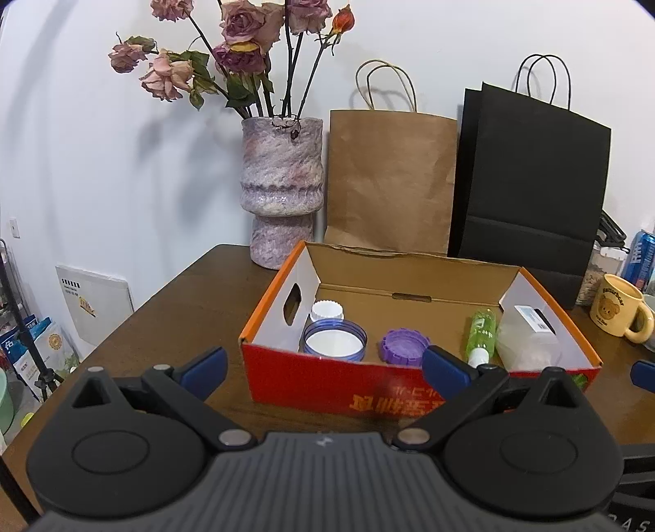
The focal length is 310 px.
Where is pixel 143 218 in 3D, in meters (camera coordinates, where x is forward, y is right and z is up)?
(0.632, -0.439, 0.132)

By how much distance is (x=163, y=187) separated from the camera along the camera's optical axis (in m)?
0.59

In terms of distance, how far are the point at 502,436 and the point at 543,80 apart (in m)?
0.61

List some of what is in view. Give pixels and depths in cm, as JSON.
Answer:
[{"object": "brown paper bag", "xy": [389, 183], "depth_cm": 44.5}, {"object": "white cap", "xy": [327, 310], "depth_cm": 36.0}, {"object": "green spray bottle", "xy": [481, 331], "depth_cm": 30.7}, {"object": "purple lid", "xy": [403, 347], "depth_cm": 29.8}, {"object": "open red cardboard box", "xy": [327, 380], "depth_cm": 21.7}, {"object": "black bag", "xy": [532, 183], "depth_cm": 35.8}]

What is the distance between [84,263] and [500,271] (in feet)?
3.52

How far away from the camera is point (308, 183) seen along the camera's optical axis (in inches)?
16.97

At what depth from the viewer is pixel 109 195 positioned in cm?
62.2

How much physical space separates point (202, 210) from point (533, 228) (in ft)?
2.01

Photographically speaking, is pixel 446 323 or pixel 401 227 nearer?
pixel 446 323

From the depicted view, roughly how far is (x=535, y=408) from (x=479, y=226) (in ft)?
1.28

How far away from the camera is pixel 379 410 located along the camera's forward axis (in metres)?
0.23

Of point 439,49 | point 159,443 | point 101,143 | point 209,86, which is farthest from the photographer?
point 101,143

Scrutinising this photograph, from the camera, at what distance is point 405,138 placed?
41.8cm

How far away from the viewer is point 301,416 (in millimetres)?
239

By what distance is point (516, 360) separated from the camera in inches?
10.10

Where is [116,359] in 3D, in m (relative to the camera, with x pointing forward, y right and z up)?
(0.271, -0.233, -0.096)

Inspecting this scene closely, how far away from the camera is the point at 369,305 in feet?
1.34

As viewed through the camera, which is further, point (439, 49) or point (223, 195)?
point (223, 195)
